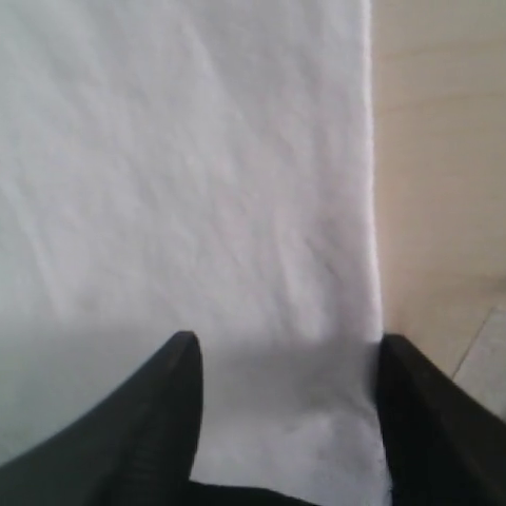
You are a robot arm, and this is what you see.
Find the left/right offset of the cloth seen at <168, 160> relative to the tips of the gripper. Left: 2.6 cm.
